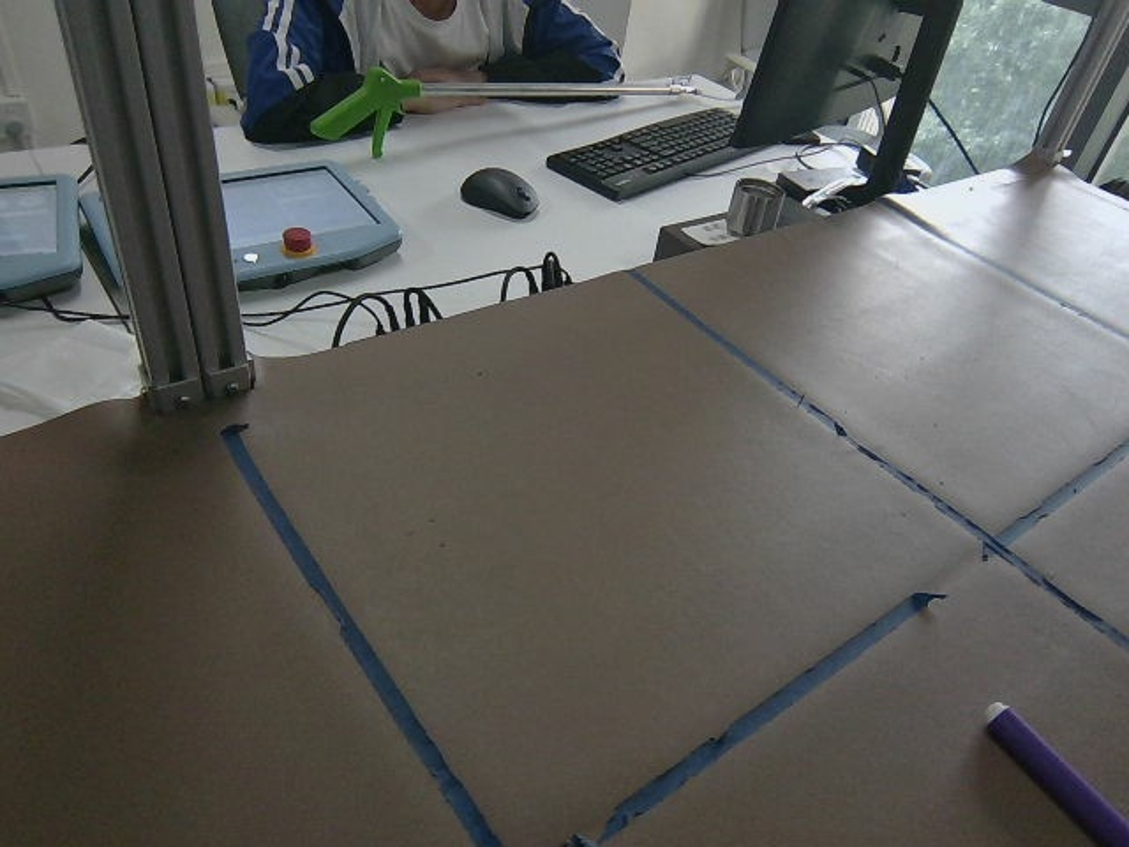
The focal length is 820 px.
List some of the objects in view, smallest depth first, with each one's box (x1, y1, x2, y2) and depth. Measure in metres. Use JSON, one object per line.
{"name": "purple marker", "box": [986, 702, 1129, 847], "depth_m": 0.383}
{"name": "metal cup", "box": [727, 178, 785, 236], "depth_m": 0.731}
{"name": "black computer mouse", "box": [460, 168, 538, 219], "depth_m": 0.920}
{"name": "black keyboard", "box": [547, 108, 748, 201], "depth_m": 1.027}

